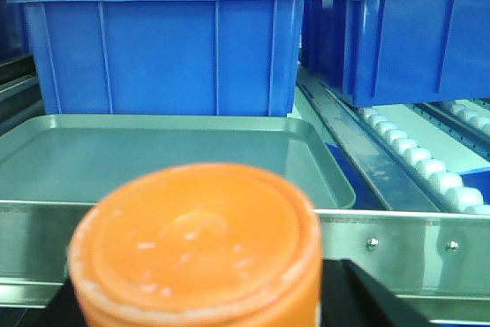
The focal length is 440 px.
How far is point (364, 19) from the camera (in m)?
0.645
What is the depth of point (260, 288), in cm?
6.9
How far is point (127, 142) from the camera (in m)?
0.516
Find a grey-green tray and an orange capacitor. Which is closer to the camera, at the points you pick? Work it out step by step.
Grey-green tray: at (139, 154), depth ≈ 48.4 cm
Orange capacitor: at (195, 274), depth ≈ 7.3 cm
Compare the depths: 7.3 < 48.4
Closer: orange capacitor
